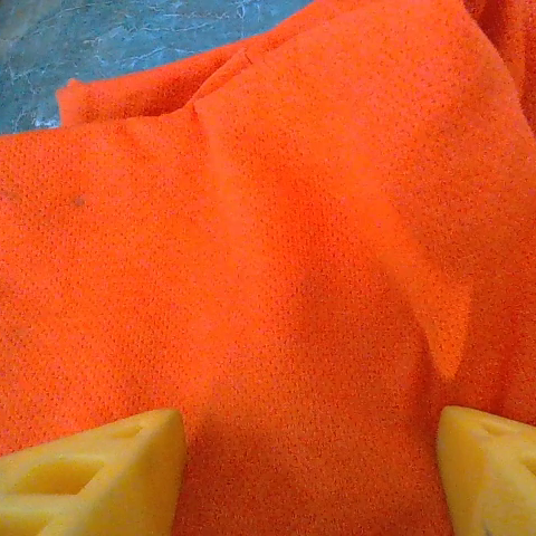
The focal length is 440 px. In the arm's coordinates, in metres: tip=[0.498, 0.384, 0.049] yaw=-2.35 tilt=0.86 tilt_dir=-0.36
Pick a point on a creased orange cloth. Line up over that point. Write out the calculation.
Creased orange cloth: at (316, 223)
Going straight down, the gripper lands at: (317, 427)
Gap right in the picture ≈ 0.001 m
Gap up in the picture ≈ 0.047 m
Picture right, in the arm's axes = (cos(yaw), sin(yaw)) = (cos(-2.35), sin(-2.35)) = (-0.703, -0.711)
Picture up, in the arm's axes = (-sin(yaw), cos(yaw)) = (0.711, -0.703)
Move = gap right × picture right + gap up × picture up = 0.001 × (-0.703, -0.711) + 0.047 × (0.711, -0.703) = (0.033, -0.034) m
Goal = tip + move = (0.498, 0.384) + (0.033, -0.034) = (0.531, 0.350) m
Distance to move = √(0.033² + (-0.034)²) = 0.047 m
Lined up before moving (within 0.02 m)? 0.047 ≥ 0.02, so no
